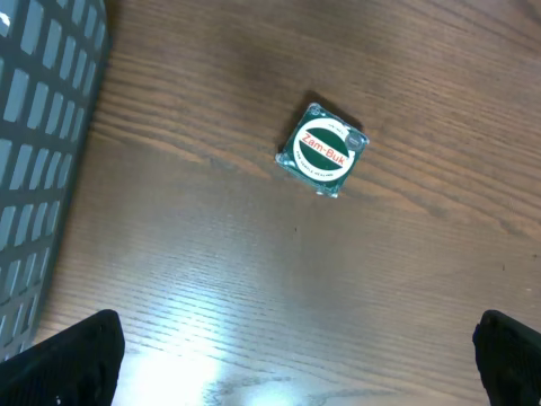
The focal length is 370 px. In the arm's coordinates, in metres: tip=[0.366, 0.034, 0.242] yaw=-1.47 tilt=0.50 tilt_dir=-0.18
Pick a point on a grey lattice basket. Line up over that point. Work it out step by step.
Grey lattice basket: at (18, 49)
Spot straight below the gripper: (253, 244)
Offset right in the image ≈ -0.122 m
Offset up in the image ≈ 0.109 m
Image right, in the arm's axes = (cos(yaw), sin(yaw)) = (cos(-1.47), sin(-1.47)) = (0.101, -0.995)
Image up, in the arm's axes = (-sin(yaw), cos(yaw)) = (0.995, 0.101)
Move = offset right · image right + offset up · image up = -0.122 · (0.101, -0.995) + 0.109 · (0.995, 0.101) = (0.096, 0.132) m
New position = tip + move = (0.366, 0.034) + (0.096, 0.132) = (0.462, 0.166) m
Length of the move = √(0.096² + 0.132²) = 0.163 m
Lined up before the move (within 0.02 m)? 0.163 ≥ 0.02, so no
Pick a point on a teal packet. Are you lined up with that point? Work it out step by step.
Teal packet: at (319, 156)
Spot straight below the gripper: (253, 244)
Offset right in the image ≈ 0.055 m
Offset up in the image ≈ 0.080 m
Image right, in the arm's axes = (cos(yaw), sin(yaw)) = (cos(-1.47), sin(-1.47)) = (0.101, -0.995)
Image up, in the arm's axes = (-sin(yaw), cos(yaw)) = (0.995, 0.101)
Move = offset right · image right + offset up · image up = 0.055 · (0.101, -0.995) + 0.080 · (0.995, 0.101) = (0.085, -0.047) m
New position = tip + move = (0.366, 0.034) + (0.085, -0.047) = (0.451, -0.013) m
Length of the move = √(0.085² + (-0.047)²) = 0.097 m
Lined up (within 0.02 m)? 0.097 ≥ 0.02, so no
